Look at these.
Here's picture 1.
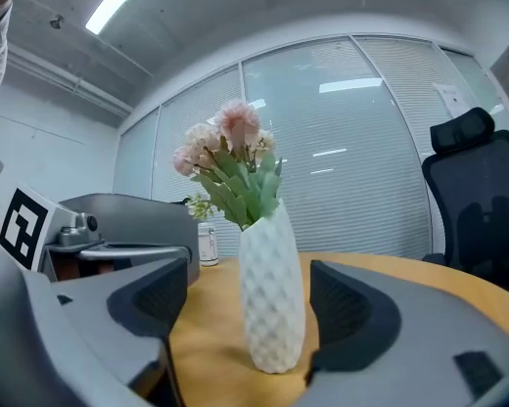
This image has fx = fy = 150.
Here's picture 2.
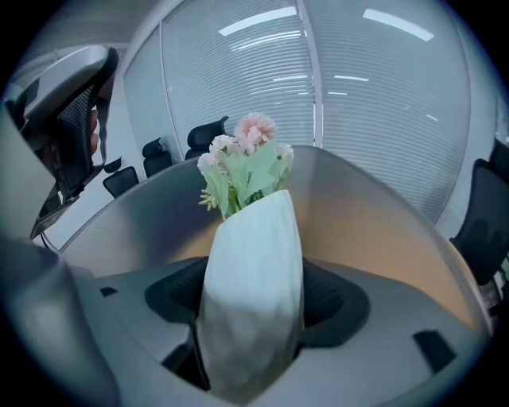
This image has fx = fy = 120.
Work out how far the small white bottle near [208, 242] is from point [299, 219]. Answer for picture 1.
20.9 inches.

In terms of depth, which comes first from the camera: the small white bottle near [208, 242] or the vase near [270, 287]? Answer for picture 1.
The vase.

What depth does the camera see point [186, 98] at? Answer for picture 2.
25.4 inches.

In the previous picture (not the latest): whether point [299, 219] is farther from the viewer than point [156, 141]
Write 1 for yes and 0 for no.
0

